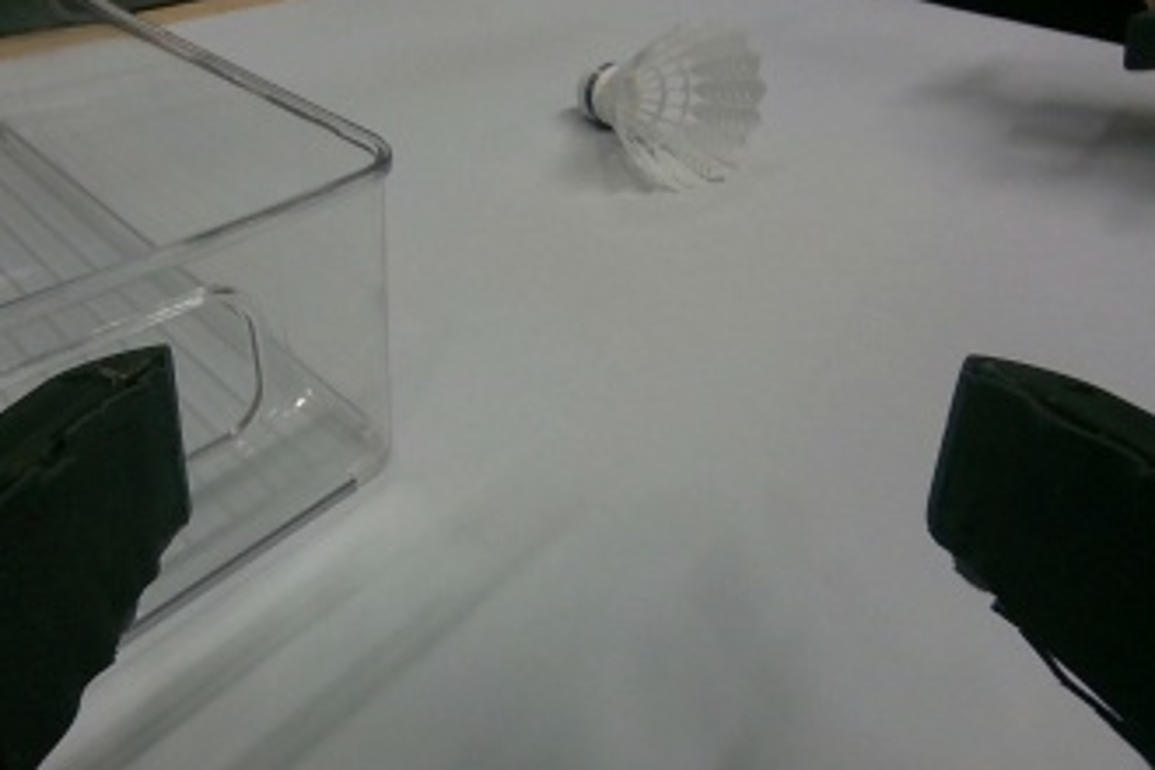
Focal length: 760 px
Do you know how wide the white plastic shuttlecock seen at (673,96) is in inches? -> 2.2
